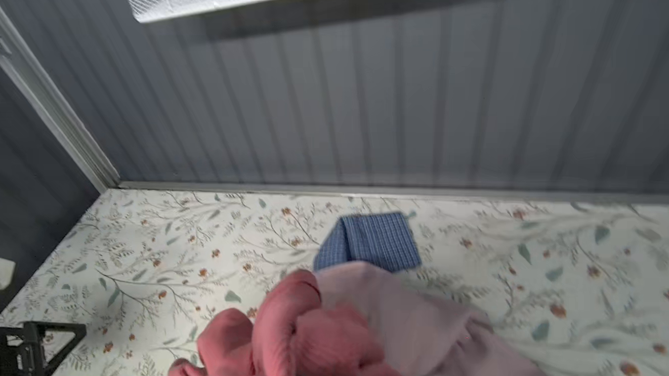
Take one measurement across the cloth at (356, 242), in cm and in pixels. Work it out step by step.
True size ≈ 13.7 cm
Endpoints: (323, 242), (414, 242)
Apparent size = 414 - 323 = 91 px
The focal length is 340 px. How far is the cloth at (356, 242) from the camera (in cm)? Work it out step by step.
Depth = focal length * true size / apparent size = 340 * 13.7 / 91 = 51.2 cm
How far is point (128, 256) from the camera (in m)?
0.663
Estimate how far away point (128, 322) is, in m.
0.556
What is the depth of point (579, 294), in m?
0.410
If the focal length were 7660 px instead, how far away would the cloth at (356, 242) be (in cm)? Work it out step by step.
Depth = focal length * true size / apparent size = 7660 * 13.7 / 91 = 1153.2 cm
